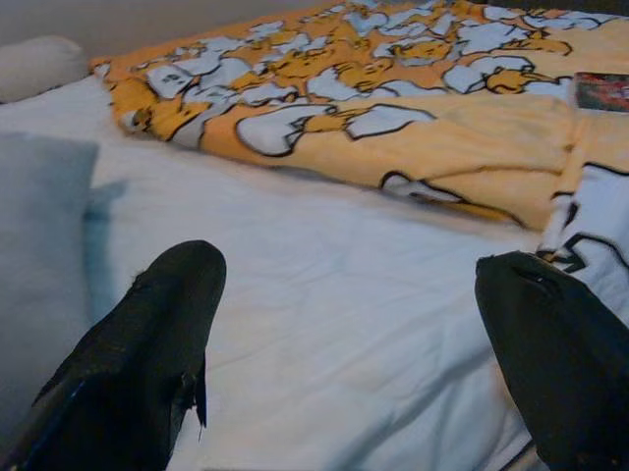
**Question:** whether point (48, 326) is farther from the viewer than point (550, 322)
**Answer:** yes

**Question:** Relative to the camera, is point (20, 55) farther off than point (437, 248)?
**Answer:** yes

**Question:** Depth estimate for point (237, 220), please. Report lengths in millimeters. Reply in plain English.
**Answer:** It's 413 mm away.

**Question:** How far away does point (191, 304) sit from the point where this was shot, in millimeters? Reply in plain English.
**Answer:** 78 mm, roughly.

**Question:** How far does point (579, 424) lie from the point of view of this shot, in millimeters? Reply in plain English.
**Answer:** Approximately 65 mm.

